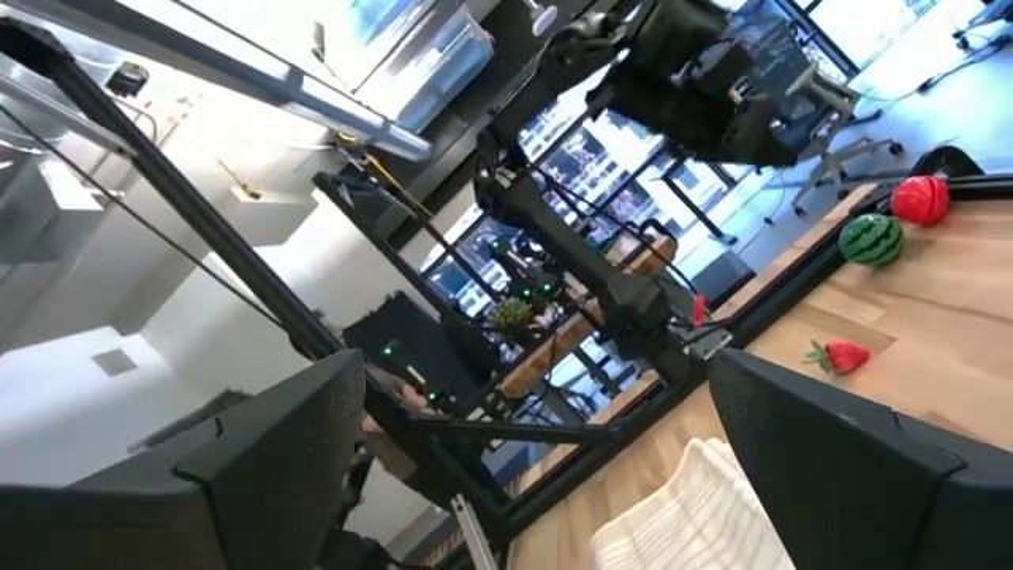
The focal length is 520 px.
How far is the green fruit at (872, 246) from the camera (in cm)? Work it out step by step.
Physical size ≈ 5.8 cm
Edge pixels: (872, 214), (872, 265)
Apparent size = 265 − 214 = 51 px
Depth = focal length × physical size / apparent size = 520 × 5.8 / 51 = 59.1 cm
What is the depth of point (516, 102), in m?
0.605
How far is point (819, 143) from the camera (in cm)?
343.0
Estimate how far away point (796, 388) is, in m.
0.085
